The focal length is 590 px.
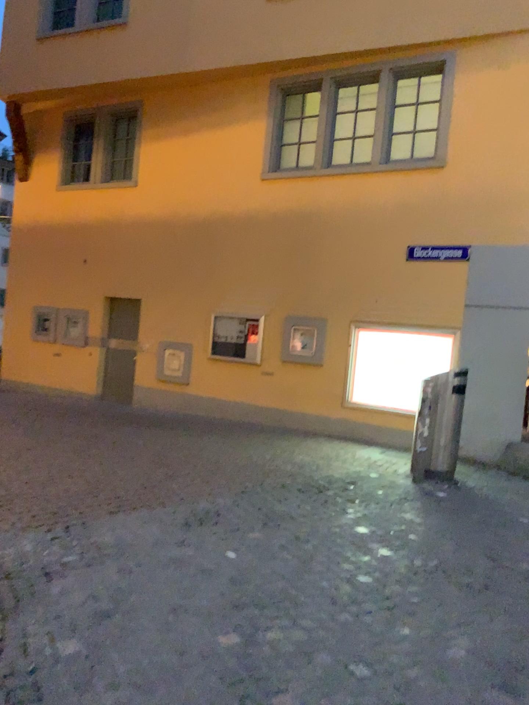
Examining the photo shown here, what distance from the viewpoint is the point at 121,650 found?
2432 millimetres

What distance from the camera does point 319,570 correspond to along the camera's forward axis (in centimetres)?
347

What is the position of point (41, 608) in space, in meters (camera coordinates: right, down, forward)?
(-1.03, 1.23, 2.72)

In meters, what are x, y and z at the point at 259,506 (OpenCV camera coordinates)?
(-0.04, 1.28, 4.64)

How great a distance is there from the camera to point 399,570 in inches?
141

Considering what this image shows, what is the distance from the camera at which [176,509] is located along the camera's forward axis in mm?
4398

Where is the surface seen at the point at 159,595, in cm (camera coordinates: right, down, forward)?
(-52, 126, 296)

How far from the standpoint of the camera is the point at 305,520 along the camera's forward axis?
4.41 m

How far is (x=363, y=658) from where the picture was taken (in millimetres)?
2531

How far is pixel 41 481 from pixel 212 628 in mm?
2636

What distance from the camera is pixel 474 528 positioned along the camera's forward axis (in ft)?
15.1

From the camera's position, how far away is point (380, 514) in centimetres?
472

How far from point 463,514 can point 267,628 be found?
2828 millimetres

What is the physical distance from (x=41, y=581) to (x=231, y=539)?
1.27m

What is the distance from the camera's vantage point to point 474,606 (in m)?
3.18
